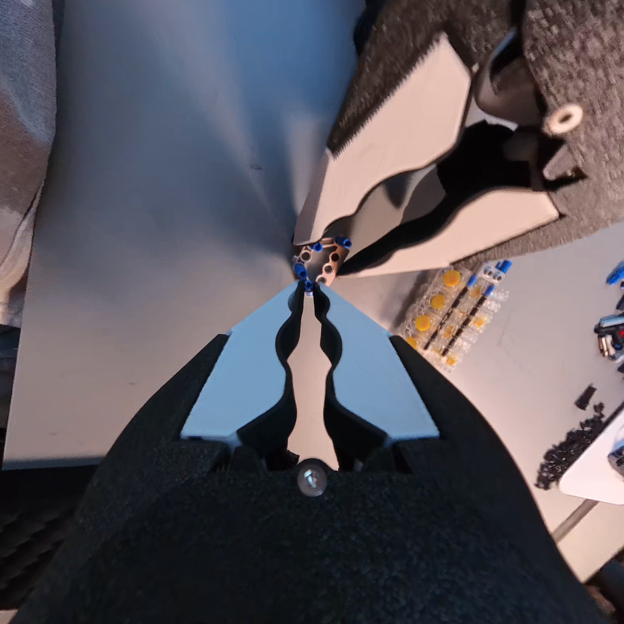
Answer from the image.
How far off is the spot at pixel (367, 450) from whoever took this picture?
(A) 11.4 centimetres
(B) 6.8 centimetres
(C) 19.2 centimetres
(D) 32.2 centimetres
(B)
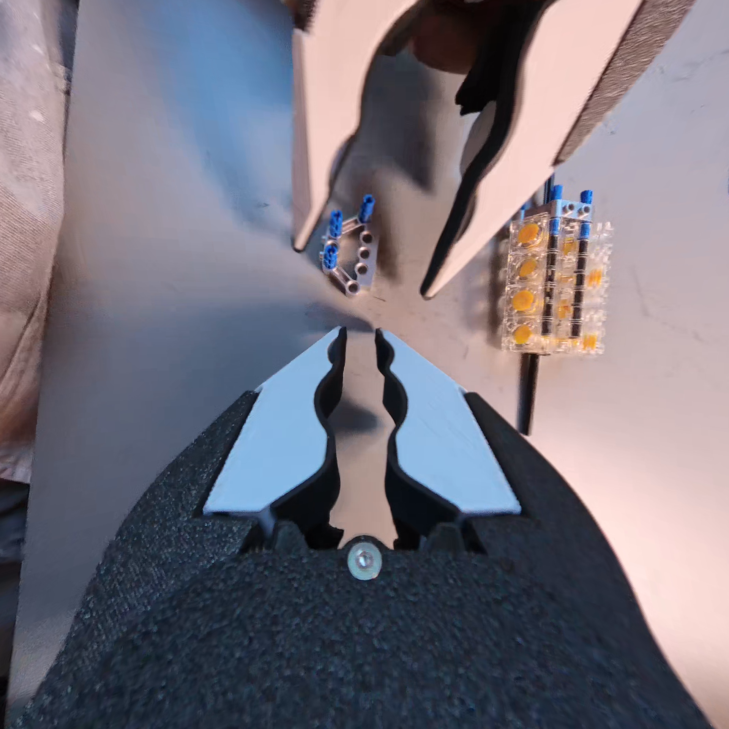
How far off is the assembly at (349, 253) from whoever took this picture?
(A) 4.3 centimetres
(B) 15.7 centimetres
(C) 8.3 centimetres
(B)
